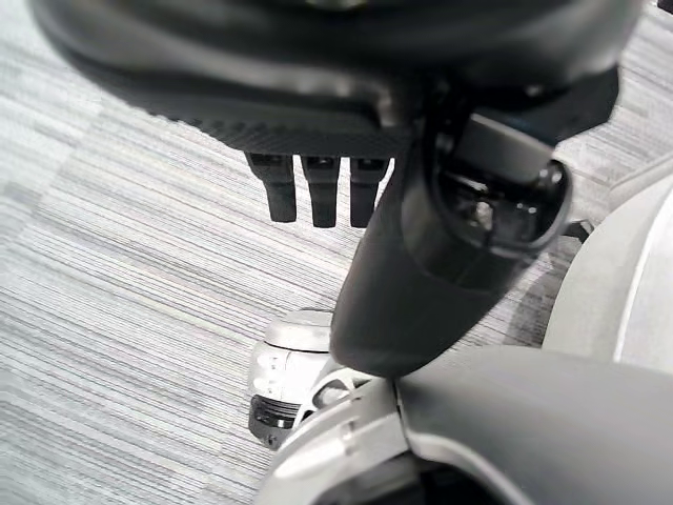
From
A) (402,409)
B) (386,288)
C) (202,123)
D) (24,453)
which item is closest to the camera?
(202,123)

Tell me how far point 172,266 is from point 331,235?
11.06 inches

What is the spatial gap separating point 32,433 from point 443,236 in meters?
0.756

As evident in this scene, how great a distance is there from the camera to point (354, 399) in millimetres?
156

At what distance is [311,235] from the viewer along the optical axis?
58.2 cm

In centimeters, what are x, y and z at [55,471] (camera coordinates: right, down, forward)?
(-48.0, 33.5, 50.5)

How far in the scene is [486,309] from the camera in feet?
0.259

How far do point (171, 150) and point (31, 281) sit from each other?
323mm

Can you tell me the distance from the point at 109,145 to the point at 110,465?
544 millimetres

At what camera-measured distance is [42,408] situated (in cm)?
51.6

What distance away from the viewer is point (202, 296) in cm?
55.0

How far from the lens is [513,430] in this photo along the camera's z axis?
3.85 inches

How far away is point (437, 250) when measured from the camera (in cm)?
6.6

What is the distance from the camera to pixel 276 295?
55.9 centimetres

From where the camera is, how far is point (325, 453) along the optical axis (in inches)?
5.08

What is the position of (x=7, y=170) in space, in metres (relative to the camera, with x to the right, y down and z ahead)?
(-0.609, -0.166, 0.554)

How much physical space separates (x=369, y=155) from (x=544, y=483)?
8.7cm

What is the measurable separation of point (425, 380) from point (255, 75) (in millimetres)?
134

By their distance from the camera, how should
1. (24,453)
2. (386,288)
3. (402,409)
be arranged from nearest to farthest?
(386,288), (402,409), (24,453)

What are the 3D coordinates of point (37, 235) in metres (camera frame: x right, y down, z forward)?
(-0.542, -0.051, 0.545)

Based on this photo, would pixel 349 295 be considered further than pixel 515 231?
Yes

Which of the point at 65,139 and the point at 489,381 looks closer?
the point at 489,381
